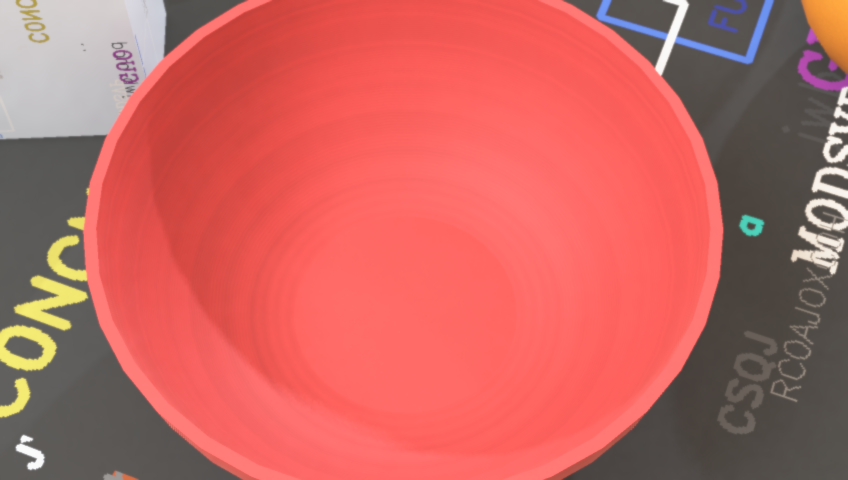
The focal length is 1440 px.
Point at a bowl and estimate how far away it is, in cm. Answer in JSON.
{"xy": [403, 239], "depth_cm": 40.6}
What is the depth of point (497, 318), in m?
0.393
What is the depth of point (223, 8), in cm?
45.4
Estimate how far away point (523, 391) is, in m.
0.379
